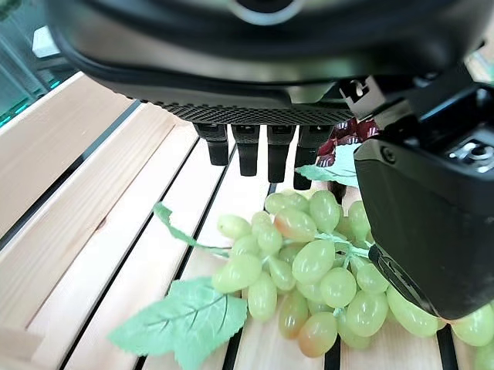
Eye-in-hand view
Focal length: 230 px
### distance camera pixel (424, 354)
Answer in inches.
Around 5.6 inches.

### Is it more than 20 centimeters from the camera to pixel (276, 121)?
No.

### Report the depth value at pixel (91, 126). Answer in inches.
The depth is 11.7 inches.

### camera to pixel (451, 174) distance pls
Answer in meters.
Approximately 0.049 meters.

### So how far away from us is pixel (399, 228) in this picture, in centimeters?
Around 7.0 centimeters.

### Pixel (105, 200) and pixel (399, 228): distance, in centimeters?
Straight line: 33.4 centimeters.

